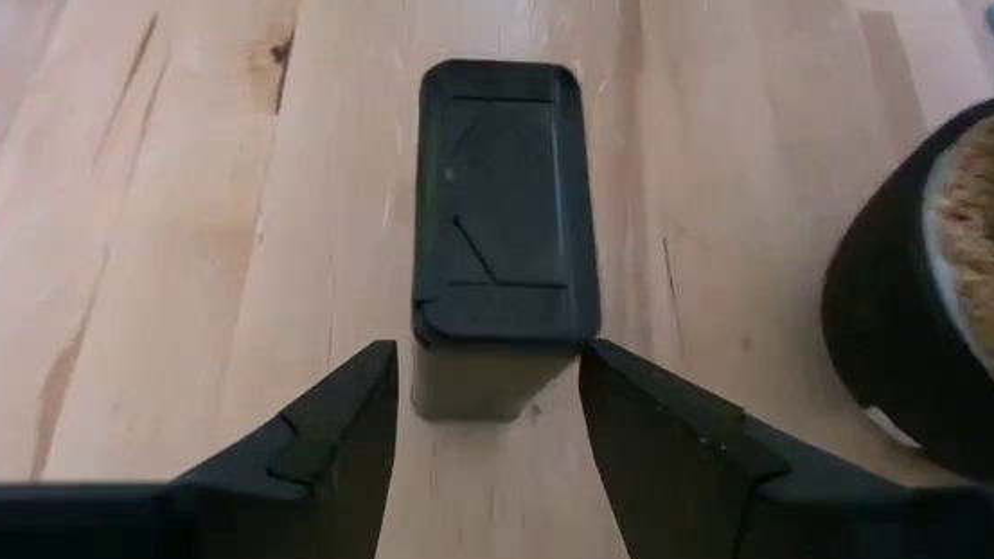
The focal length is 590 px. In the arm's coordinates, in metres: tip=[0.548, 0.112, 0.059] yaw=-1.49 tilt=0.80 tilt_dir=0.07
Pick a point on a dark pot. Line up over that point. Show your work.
Dark pot: at (935, 297)
Going straight down, the gripper lands at: (492, 372)
Gap right in the image ≈ 0.094 m
Gap up in the image ≈ 0.017 m
Image right, in the arm's axes = (cos(yaw), sin(yaw)) = (cos(-1.49), sin(-1.49)) = (0.081, -0.997)
Image up, in the arm's axes = (-sin(yaw), cos(yaw)) = (0.997, 0.081)
Move = gap right · image right + gap up · image up = 0.094 · (0.081, -0.997) + 0.017 · (0.997, 0.081) = (0.025, -0.092) m
New position = tip + move = (0.548, 0.112) + (0.025, -0.092) = (0.573, 0.020) m
Distance to move = √(0.025² + (-0.092)²) = 0.095 m
Lined up to begin with (within 0.02 m)? 0.095 ≥ 0.02, so no
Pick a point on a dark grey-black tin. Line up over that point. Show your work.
Dark grey-black tin: at (504, 205)
Going straight down, the gripper lands at: (492, 372)
Gap right in the image ≈ 0.000 m
Gap up in the image ≈ 0.021 m
Image right, in the arm's axes = (cos(yaw), sin(yaw)) = (cos(-1.49), sin(-1.49)) = (0.081, -0.997)
Image up, in the arm's axes = (-sin(yaw), cos(yaw)) = (0.997, 0.081)
Move = gap right · image right + gap up · image up = 0.000 · (0.081, -0.997) + 0.021 · (0.997, 0.081) = (0.021, 0.002) m
New position = tip + move = (0.548, 0.112) + (0.021, 0.002) = (0.569, 0.114) m
Distance to move = √(0.021² + 0.002²) = 0.021 m
Lined up to begin with (within 0.02 m)? 0.021 ≥ 0.02, so no
